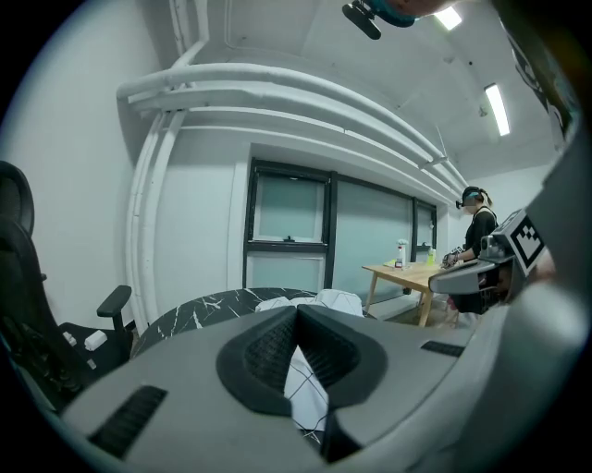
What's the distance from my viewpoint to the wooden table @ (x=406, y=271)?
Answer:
I'd say 1.04 m.
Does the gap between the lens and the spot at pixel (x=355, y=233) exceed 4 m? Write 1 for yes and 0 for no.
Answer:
0
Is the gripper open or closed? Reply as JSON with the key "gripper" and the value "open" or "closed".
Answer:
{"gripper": "open"}
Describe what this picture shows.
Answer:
A fisheye view from a gripper shows its black fingers over white fabric on a dark marbled table, in a white room with pipes along the wall, a black chair on the left, and a person in a headset by a wooden table on the right.
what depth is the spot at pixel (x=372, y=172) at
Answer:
The spot at pixel (x=372, y=172) sits about 1.38 m away.
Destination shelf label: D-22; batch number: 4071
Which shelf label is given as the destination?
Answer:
Shelf D-22
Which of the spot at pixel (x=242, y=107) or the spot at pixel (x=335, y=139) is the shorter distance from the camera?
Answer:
The nearer one is the spot at pixel (x=242, y=107).
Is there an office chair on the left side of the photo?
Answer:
Yes, there is a black office chair on the left.
